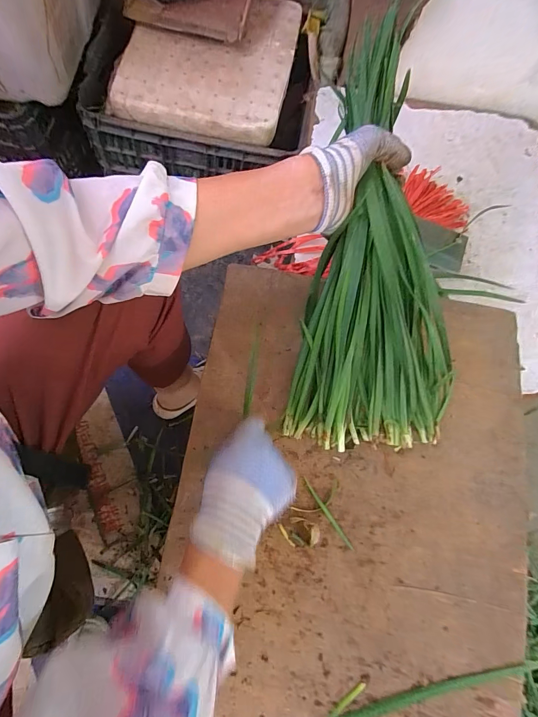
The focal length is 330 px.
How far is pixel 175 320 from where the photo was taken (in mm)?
417

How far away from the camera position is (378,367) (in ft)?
1.29

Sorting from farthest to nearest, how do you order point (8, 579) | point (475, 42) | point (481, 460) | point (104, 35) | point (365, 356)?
point (104, 35)
point (475, 42)
point (481, 460)
point (365, 356)
point (8, 579)

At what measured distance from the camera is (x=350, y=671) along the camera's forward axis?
0.36 m

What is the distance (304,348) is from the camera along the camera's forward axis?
0.39 metres

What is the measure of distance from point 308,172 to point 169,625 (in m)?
0.38

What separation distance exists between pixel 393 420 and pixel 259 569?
0.742 ft

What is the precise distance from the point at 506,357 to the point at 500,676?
358mm

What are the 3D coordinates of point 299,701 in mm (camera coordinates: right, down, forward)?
(26, 366, 352)

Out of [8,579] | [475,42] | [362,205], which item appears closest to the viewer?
[8,579]

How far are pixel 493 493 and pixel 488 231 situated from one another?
1.555 ft

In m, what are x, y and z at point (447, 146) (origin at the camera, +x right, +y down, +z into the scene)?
(0.319, -0.398, 0.705)

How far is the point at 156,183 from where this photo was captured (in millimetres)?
250

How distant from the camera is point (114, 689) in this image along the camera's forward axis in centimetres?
21.5

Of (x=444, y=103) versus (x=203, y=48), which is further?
(x=444, y=103)

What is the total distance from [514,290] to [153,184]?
0.65 meters

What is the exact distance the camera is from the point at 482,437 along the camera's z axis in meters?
0.45

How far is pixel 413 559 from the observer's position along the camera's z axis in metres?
0.40

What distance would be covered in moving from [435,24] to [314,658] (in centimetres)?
93.5

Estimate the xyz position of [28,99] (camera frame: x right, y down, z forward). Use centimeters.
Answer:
(-47.9, -50.6, 59.8)

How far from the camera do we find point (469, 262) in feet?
2.17

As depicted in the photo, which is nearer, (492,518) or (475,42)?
(492,518)

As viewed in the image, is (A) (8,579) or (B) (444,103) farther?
(B) (444,103)
